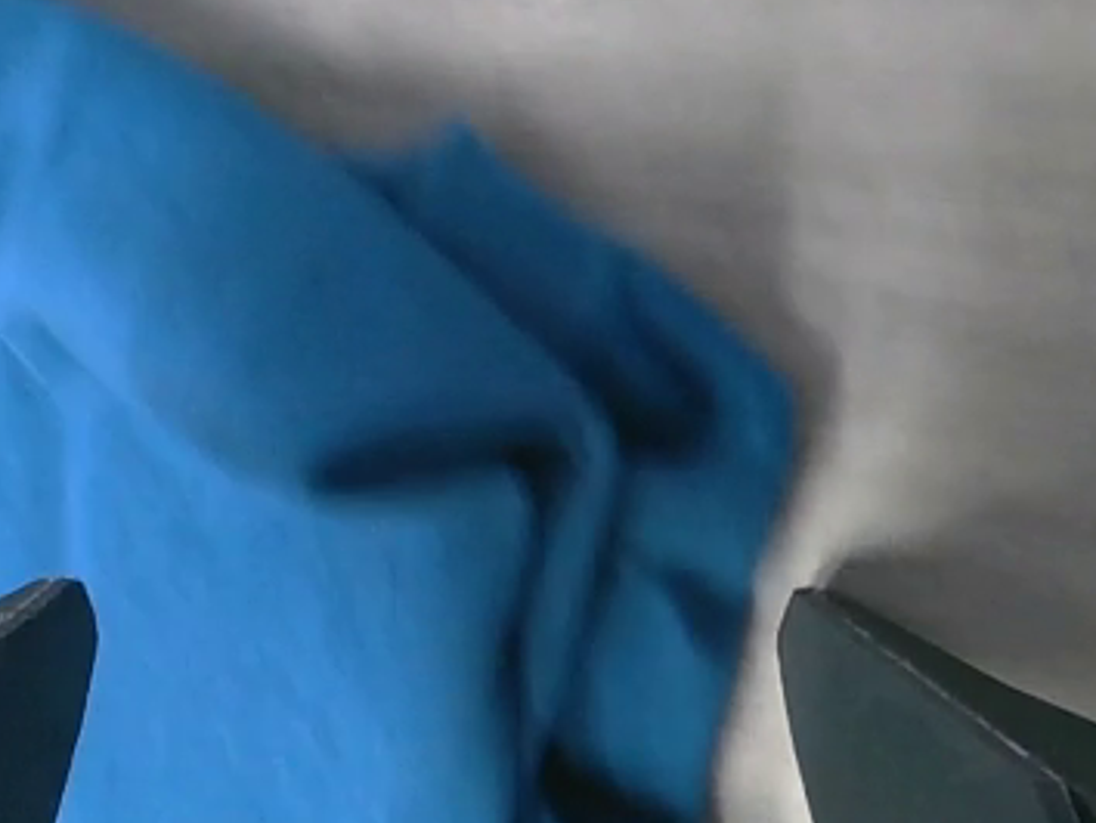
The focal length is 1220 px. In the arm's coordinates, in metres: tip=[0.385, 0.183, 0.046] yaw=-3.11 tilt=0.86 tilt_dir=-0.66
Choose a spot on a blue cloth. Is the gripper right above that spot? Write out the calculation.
Blue cloth: at (400, 471)
Spot straight below the gripper: (456, 600)
Error right in the image: about -0.010 m
Error up in the image: about 0.014 m
Image right, in the arm's axes = (cos(yaw), sin(yaw)) = (cos(-3.11), sin(-3.11)) = (-1.000, -0.032)
Image up, in the arm's axes = (-sin(yaw), cos(yaw)) = (0.032, -1.000)
Move = error right * image right + error up * image up = -0.010 * (-1.000, -0.032) + 0.014 * (0.032, -1.000) = (0.010, -0.014) m
Goal = tip + move = (0.385, 0.183) + (0.010, -0.014) = (0.395, 0.169) m
Distance to move = sqrt(0.010^2 + (-0.014)^2) = 0.017 m
Lined up (within 0.02 m)? 0.017 < 0.02, so yes
